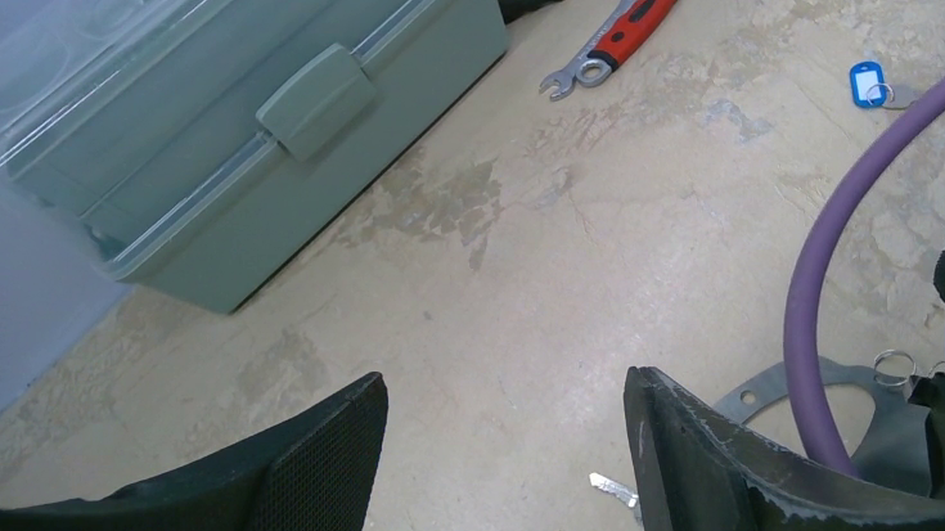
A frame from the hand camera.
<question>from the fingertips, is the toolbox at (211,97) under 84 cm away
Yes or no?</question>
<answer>Yes.</answer>
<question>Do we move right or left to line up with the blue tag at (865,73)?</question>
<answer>From the hand's current position, the blue tag at (865,73) is to the right.</answer>
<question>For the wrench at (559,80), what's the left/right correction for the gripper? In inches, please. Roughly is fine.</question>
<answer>Lining my fingers up with the wrench at (559,80) takes a sideways move of 1 in to the right.</answer>
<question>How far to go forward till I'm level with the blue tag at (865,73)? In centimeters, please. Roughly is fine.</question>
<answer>The blue tag at (865,73) lies ahead of the gripper tips, along the gripper axis, by 33 cm.</answer>
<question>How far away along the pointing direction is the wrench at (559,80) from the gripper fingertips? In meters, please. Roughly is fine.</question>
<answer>The forward distance from the fingertips along the gripper's pointing direction to the wrench at (559,80) is 0.42 m.</answer>
